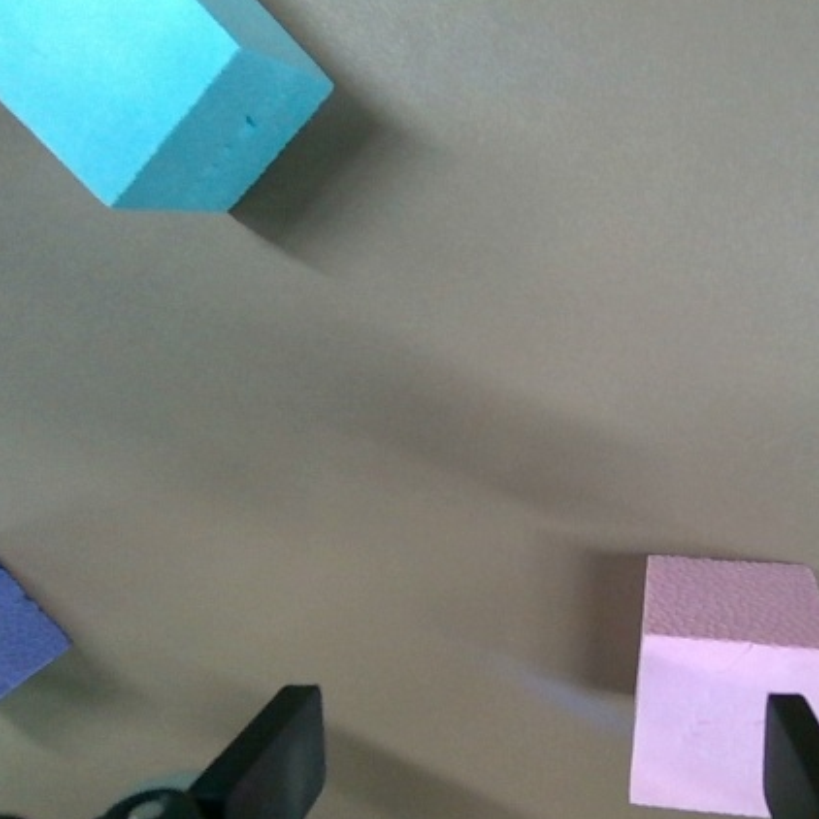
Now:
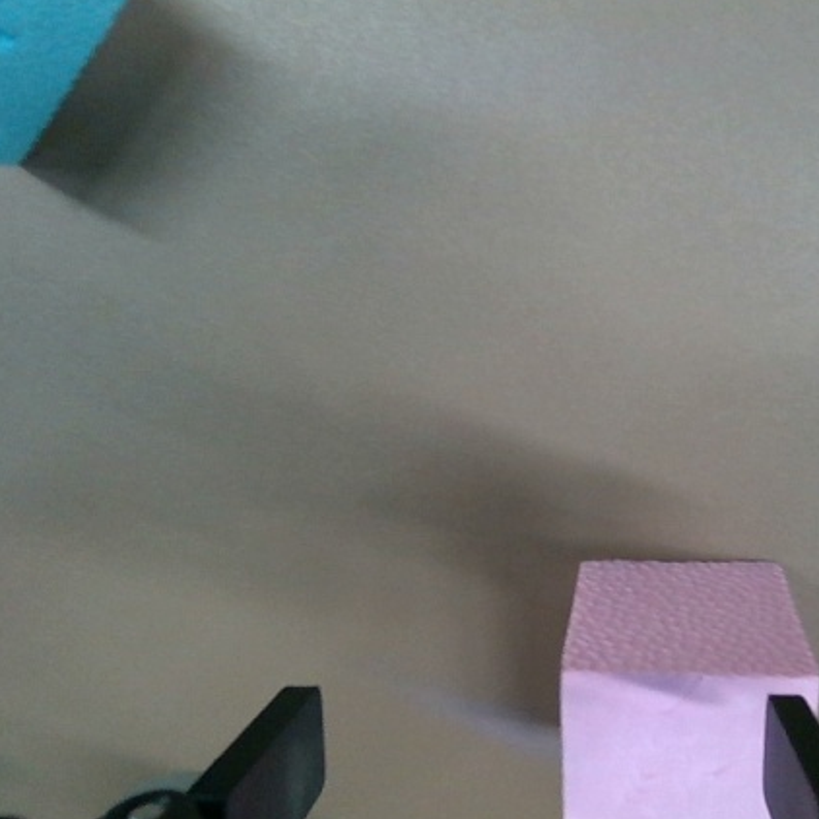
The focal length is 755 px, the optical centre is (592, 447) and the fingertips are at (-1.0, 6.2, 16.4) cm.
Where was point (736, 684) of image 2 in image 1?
[778, 652]
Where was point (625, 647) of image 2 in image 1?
[691, 620]
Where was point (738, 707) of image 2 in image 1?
[778, 672]
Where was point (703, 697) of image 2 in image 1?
[751, 662]
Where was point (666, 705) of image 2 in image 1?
[722, 666]
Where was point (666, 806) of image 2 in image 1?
[715, 747]
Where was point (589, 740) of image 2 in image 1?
[658, 691]
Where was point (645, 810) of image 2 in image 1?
[698, 750]
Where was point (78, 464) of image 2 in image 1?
[241, 448]
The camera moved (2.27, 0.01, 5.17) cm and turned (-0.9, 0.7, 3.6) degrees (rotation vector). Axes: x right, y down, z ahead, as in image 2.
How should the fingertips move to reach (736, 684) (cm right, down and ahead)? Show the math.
Match in image 1: (778, 652)
Lens distortion: small
Corrected for the turn = (778, 652) rotated by (0.9, -0.7, -3.6) degrees = (780, 627)
Shift in y = 627 - 684 = -57 px
Pixels from centre = 627 - 447 = 180 px
Depth = (focal length * move down - pixels from centre * move ahead) / shift = (755 * 0.01 - 180 * 5.17) / (-57) = (7.55 - 930.6) / (-57) = -923.05 / (-57) = 16.2 cm
Right of the camera = (x - centre x) * depth / focal length = (736 - 592) * 16.2 / 755 = 3.1 cm
Down from the camera = (y - centre y) * depth / focal length = (684 - 447) * 16.2 / 755 = 5.1 cm
Offset = (right, down, depth) - fingertips = (3.1, 5.1, 16.2) - (-1.0, 6.2, 16.4) = (4.1, -1.1, -0.2) cm
Would closing now pinch that exact spot? maybe
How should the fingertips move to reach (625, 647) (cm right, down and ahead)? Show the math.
Match in image 1: (691, 620)
Lens distortion: small
Corrected for the turn = (691, 620) rotated by (0.9, -0.7, -3.6) degrees = (692, 601)
Shift in x = 692 - 625 = 67 px
Pixels from centre = 692 - 592 = 100 px
Depth = (focal length * move right - pixels from centre * move ahead) / shift = (755 * 2.27 - 100 * 5.17) / 67 = (1713.85 - 517) / 67 = 1196.85 / 67 = 17.9 cm
Right of the camera = (x - centre x) * depth / focal length = (625 - 592) * 17.9 / 755 = 0.8 cm
Down from the camera = (y - centre y) * depth / focal length = (647 - 447) * 17.9 / 755 = 4.7 cm
Offset = (right, down, depth) - fingertips = (0.8, 4.7, 17.9) - (-1.0, 6.2, 16.4) = (1.8, -1.5, 1.5) cm
Would closing now pinch that exact spot? no
